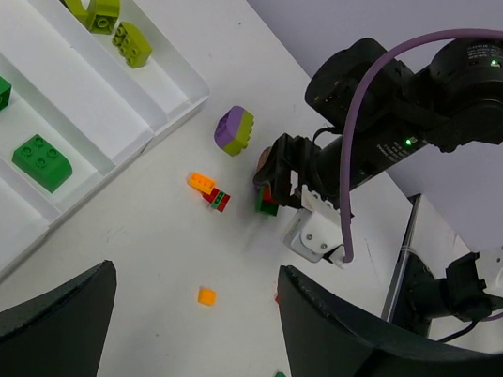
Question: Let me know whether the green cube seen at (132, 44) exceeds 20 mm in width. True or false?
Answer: True

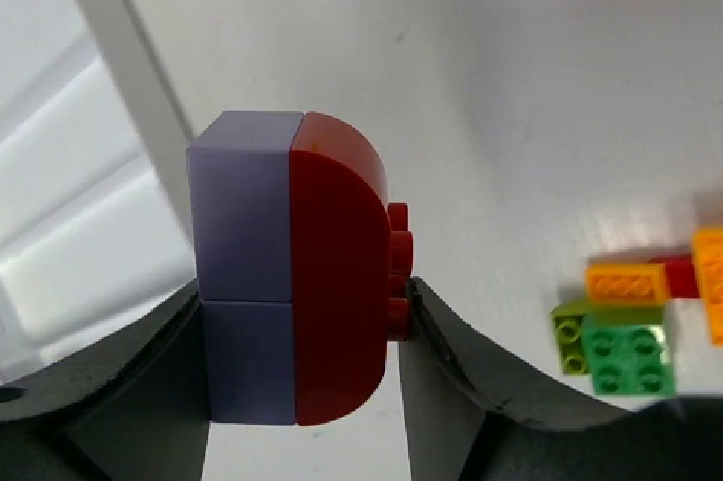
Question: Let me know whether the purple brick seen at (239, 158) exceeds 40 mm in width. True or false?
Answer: False

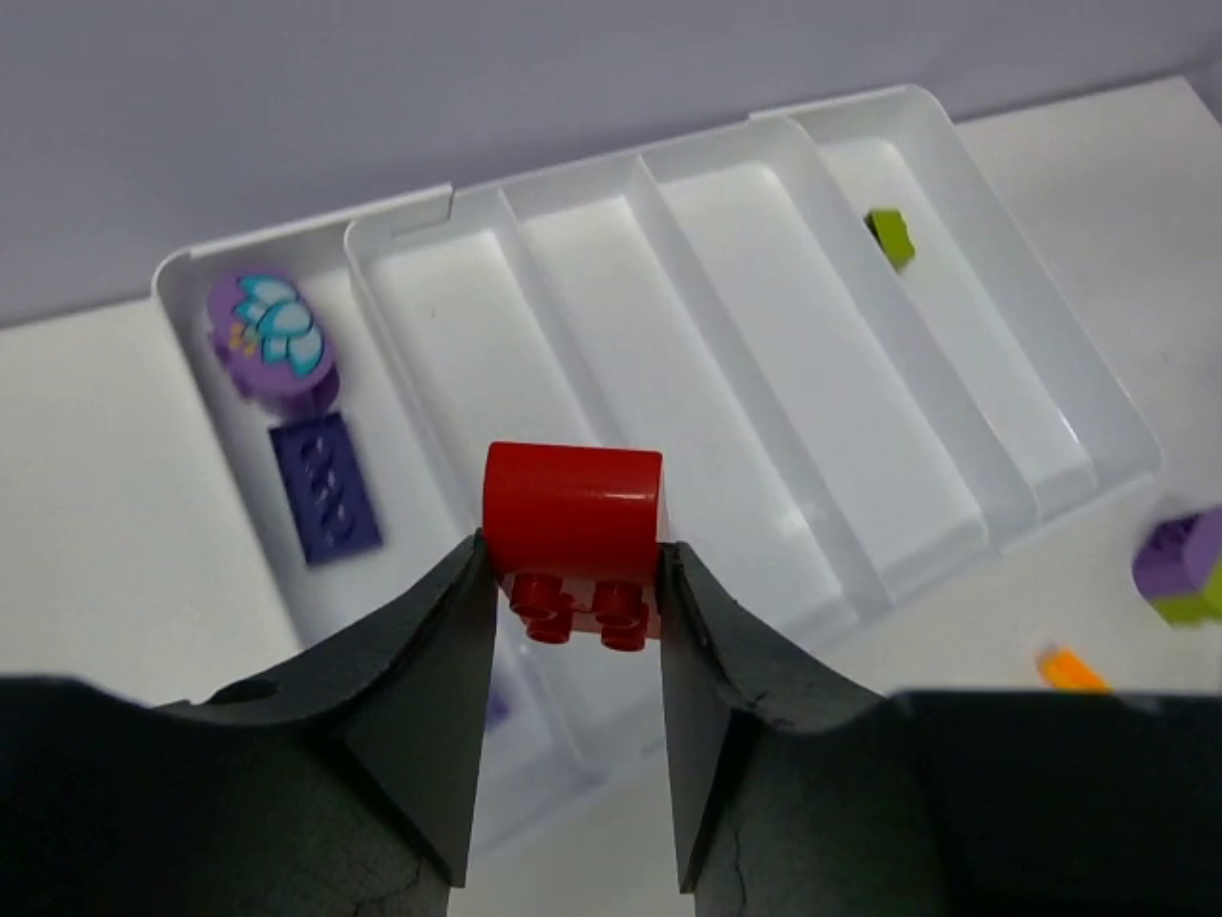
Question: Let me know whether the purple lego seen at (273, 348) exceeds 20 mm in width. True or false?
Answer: True

